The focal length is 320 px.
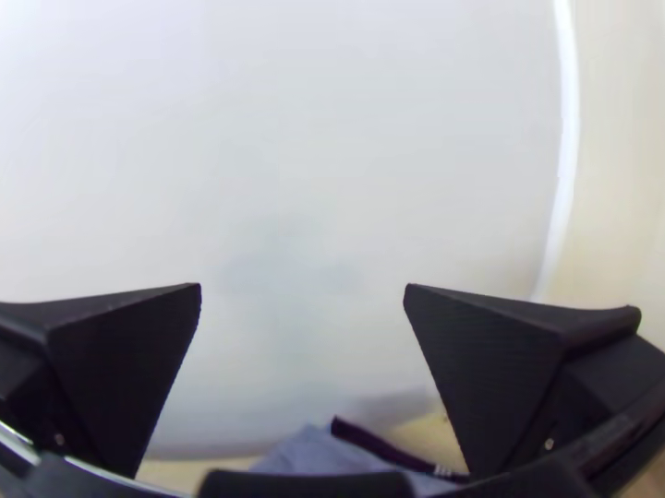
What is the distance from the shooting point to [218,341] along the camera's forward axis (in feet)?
1.229

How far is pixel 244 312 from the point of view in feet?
1.193

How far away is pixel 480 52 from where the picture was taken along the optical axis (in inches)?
11.62

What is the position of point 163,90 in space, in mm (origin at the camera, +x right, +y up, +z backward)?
(-155, 143, -234)

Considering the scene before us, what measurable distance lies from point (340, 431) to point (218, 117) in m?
0.399

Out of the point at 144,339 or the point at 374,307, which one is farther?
the point at 374,307

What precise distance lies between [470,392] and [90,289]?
1.290ft

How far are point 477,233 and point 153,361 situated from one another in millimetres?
423

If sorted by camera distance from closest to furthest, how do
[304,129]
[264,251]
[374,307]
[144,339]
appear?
[144,339]
[304,129]
[264,251]
[374,307]

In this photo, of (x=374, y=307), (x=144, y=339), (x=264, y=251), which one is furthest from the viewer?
(x=374, y=307)

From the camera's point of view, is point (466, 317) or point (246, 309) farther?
point (246, 309)

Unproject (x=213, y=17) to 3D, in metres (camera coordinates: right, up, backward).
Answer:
(-0.106, 0.209, -0.217)

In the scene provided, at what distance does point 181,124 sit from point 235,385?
14.07 inches

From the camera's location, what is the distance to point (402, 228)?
1.209 ft

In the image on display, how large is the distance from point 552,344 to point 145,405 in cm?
9.2

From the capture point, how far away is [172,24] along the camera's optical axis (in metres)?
0.208

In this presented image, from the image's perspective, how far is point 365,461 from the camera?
31.3cm

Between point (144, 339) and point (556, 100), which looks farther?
point (556, 100)

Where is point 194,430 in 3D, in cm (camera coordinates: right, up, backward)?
(-22.8, -32.3, -44.7)

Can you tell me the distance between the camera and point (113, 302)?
0.059m

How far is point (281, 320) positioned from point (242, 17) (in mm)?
339

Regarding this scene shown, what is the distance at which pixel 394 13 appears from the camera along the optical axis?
0.837 ft

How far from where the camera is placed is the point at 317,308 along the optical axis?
1.274 ft
